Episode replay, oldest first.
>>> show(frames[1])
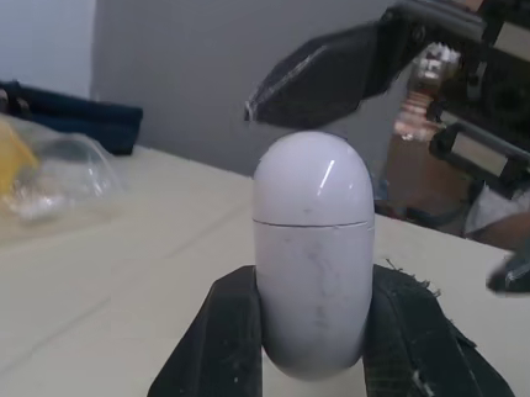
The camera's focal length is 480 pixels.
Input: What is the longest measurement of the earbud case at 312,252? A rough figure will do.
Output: 4 centimeters
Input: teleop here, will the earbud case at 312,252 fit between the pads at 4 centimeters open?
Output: Yes
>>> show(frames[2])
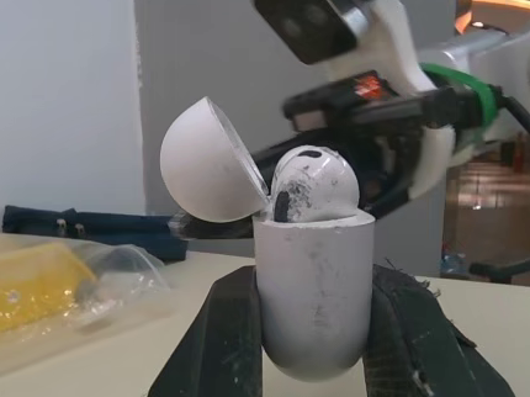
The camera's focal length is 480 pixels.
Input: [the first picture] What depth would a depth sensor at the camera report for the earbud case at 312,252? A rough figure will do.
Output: 8 centimeters
